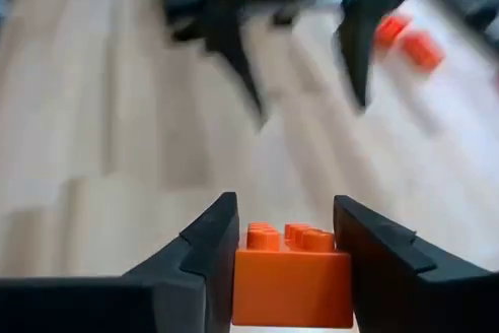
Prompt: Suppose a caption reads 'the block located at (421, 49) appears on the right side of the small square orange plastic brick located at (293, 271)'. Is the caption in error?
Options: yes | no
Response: no

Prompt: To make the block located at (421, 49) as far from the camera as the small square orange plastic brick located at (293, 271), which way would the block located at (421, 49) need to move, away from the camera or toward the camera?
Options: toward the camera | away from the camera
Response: toward the camera

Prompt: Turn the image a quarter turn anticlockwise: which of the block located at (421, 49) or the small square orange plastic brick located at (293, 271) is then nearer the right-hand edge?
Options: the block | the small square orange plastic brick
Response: the small square orange plastic brick

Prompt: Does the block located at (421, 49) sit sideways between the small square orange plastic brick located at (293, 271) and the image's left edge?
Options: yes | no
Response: no

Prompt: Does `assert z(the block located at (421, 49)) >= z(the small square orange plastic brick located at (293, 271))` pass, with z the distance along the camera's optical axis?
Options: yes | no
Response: yes

